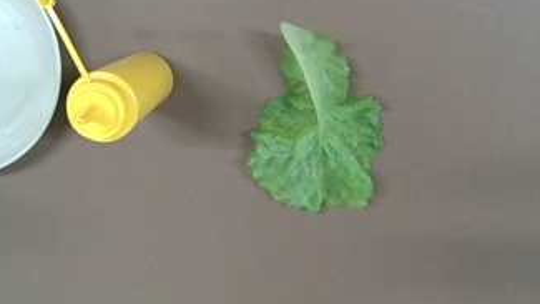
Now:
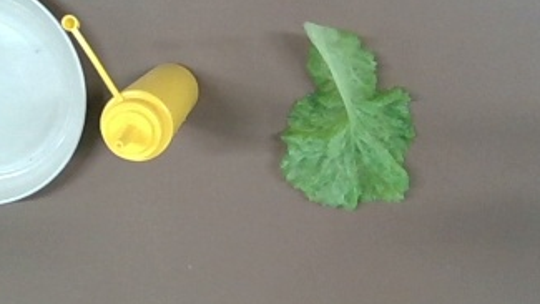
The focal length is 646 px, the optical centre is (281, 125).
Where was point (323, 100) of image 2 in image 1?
[294, 101]
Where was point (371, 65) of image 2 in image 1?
[344, 71]
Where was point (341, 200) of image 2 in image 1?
[305, 202]
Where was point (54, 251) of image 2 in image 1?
[17, 229]
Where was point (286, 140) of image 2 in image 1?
[255, 137]
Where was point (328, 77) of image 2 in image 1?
[300, 78]
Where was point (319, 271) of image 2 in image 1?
[278, 271]
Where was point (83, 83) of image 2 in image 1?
[59, 64]
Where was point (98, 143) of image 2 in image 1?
[66, 123]
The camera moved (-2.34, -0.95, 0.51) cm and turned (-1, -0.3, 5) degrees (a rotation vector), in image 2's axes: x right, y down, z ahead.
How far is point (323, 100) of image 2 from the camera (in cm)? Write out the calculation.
In image 1: (294, 101)
Lens distortion: small
With the camera's turn undone = (294, 101) rotated by (1, 0.3, -5) degrees = (295, 89)
Parallax in x = 295 − 323 = -28 px
Pixels from centre = 295 − 281 = 14 px
Depth = (focal length × move right − pixels from centre × move ahead) / parallax = (646 × (-2.34) − 14 × 0.51) / (-28) = (-1511.64 − 7.14) / (-28) = -1518.78 / (-28) = 54.2 cm
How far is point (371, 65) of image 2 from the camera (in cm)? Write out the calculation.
In image 1: (344, 71)
Lens distortion: small
With the camera's turn undone = (344, 71) rotated by (1, 0.3, -5) degrees = (342, 54)
Parallax in x = 342 − 371 = -29 px
Pixels from centre = 342 − 281 = 61 px
Depth = (focal length × move right − pixels from centre × move ahead) / parallax = (646 × (-2.34) − 61 × 0.51) / (-29) = (-1511.64 − 31.11) / (-29) = -1542.75 / (-29) = 53.2 cm
